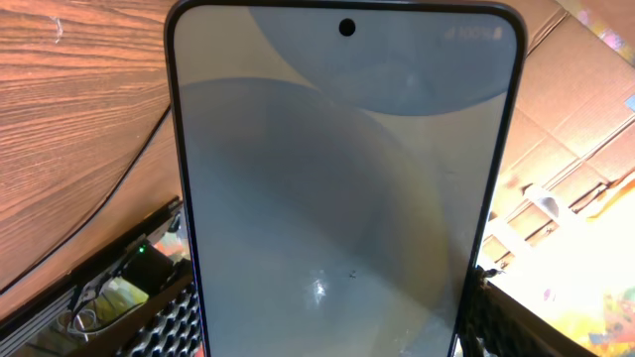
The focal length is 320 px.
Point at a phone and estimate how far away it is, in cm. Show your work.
Location: (342, 98)
Endpoints: (182, 178), (494, 178)
Size in the image = 494 − 182 = 312 px
Real size ≈ 7.7 cm
Depth = focal length × real size / size in the image = 320 × 7.7 / 312 = 7.9 cm
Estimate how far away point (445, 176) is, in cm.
7.8
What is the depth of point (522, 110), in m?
0.82
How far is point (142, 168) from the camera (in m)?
0.41
